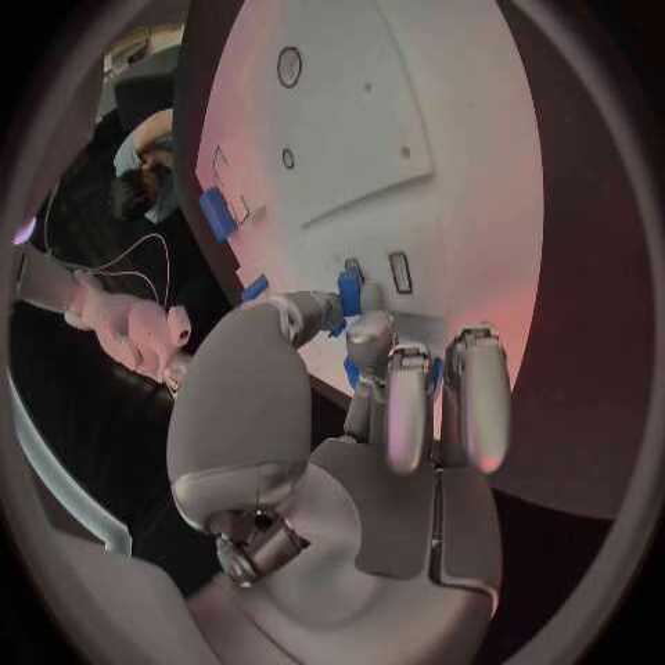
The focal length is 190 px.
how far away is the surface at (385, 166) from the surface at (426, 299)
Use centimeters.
6.6
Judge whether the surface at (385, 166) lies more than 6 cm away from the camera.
Yes.
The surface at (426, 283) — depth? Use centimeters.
10.2
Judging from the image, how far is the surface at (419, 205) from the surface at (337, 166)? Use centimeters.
5.0
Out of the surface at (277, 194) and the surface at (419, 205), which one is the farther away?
surface at (277, 194)
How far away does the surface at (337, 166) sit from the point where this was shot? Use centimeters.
9.4
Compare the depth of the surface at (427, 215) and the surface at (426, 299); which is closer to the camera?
surface at (427, 215)
